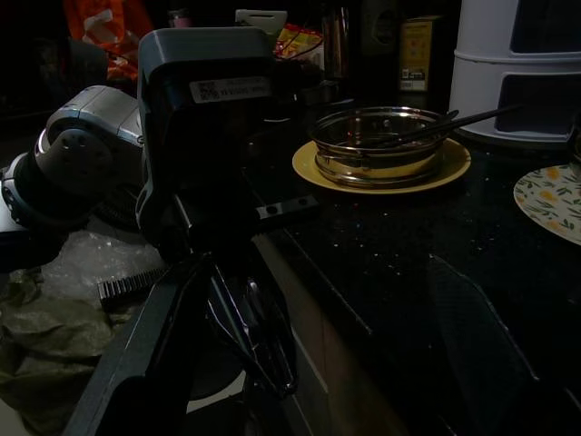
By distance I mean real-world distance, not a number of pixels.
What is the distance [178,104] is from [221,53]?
24 millimetres

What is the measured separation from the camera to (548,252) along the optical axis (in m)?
0.30

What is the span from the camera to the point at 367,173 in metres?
0.41

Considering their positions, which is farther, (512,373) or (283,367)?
(283,367)

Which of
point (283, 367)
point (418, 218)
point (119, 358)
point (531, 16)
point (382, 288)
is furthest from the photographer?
point (531, 16)

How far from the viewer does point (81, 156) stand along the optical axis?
234mm

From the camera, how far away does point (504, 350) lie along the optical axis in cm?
7.2

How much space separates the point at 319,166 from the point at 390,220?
0.13 metres

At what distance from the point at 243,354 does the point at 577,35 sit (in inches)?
20.97

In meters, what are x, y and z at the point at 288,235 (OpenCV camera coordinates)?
(-0.002, 0.027, 0.368)

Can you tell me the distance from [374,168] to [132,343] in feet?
1.18

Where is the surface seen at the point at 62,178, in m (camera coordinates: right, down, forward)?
(-0.155, -0.020, 0.246)

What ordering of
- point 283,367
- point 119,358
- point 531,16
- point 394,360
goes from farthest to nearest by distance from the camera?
point 531,16
point 394,360
point 283,367
point 119,358

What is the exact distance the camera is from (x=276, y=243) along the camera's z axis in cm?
37.6

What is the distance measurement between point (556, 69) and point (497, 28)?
0.286ft

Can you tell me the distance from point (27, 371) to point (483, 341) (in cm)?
117.6

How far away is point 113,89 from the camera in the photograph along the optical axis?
24.3 centimetres

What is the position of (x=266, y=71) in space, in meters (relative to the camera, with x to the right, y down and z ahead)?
(-0.009, -0.053, 0.141)

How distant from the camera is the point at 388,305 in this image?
265 mm

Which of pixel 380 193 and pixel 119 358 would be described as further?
pixel 380 193

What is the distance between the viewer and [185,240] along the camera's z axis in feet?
0.58

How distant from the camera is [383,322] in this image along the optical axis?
0.826 feet

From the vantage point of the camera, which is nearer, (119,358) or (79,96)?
(119,358)
